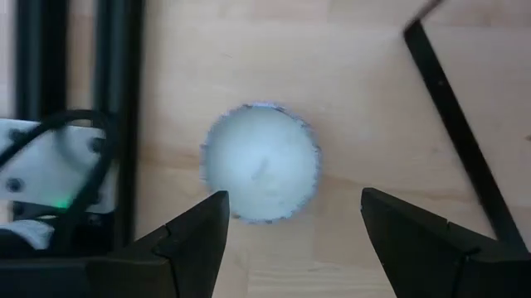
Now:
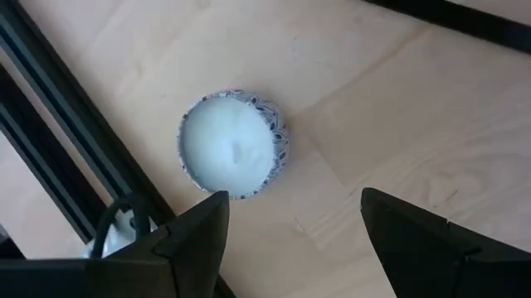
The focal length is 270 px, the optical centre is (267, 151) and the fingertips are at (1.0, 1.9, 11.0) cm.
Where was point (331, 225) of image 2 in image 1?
[273, 281]
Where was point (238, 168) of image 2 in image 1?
[251, 185]
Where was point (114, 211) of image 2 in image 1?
[72, 118]
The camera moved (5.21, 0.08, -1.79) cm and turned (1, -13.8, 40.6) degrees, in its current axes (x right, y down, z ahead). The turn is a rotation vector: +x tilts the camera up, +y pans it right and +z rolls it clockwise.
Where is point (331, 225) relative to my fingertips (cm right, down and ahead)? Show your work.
In image 1: (273, 281)
Lens distortion: small
With the camera's turn undone = (273, 281) rotated by (-1, 13.8, -40.6) degrees = (428, 235)
Shift in x = 428 - 331 = 97 px
Pixels from centre = 428 - 267 = 161 px
Depth = (focal length * move right - pixels from centre * move ahead) / shift = (270 * 5.21 - 161 * (-1.79)) / 97 = (1406.7 - (-288.19)) / 97 = 1694.89 / 97 = 17.5 cm
Right of the camera = (x - centre x) * depth / focal length = (331 - 267) * 17.5 / 270 = 4.1 cm
Down from the camera = (y - centre y) * depth / focal length = (225 - 151) * 17.5 / 270 = 4.8 cm
From the fingertips = (right, down, depth) - fingertips = (4.1, 4.8, 17.5) - (1.0, 1.9, 11.0) = (3.1, 2.9, 6.5) cm
Between the fingers? no
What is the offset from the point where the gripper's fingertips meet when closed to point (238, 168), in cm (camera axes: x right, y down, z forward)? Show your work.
In image 1: (251, 185)
Lens distortion: small
With the camera's turn undone = (251, 185) rotated by (-1, 13.8, -40.6) degrees = (340, 170)
Shift in x = 340 - 238 = 102 px
Pixels from centre = 340 - 267 = 73 px
Depth = (focal length * move right - pixels from centre * move ahead) / shift = (270 * 5.21 - 73 * (-1.79)) / 102 = (1406.7 - (-130.67)) / 102 = 1537.37 / 102 = 15.1 cm
Right of the camera = (x - centre x) * depth / focal length = (238 - 267) * 15.1 / 270 = -1.6 cm
Down from the camera = (y - centre y) * depth / focal length = (168 - 151) * 15.1 / 270 = 1.0 cm
From the fingertips = (right, down, depth) - fingertips = (-1.6, 1.0, 15.1) - (1.0, 1.9, 11.0) = (-2.6, -0.9, 4.1) cm
Between the fingers? no
